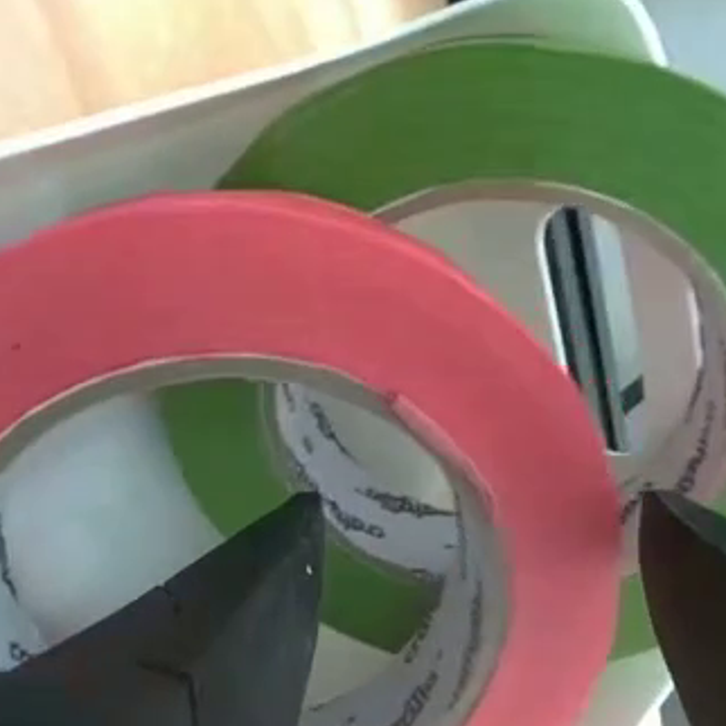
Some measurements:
Suppose a haze effect is added that grows stronger toward the top of the picture; which of the green tape at (508, 111) or the red tape roll at (183, 280) looks hazier? -> the green tape
To push the red tape roll at (183, 280) out of the shot without it ever being centred, should the camera turn left or right? -> right
If the image were rotated by two quarter turns, would the red tape roll at (183, 280) sit on the left or right? -> right
Which side of the frame, left or right, holds the green tape at (508, 111)? -> right
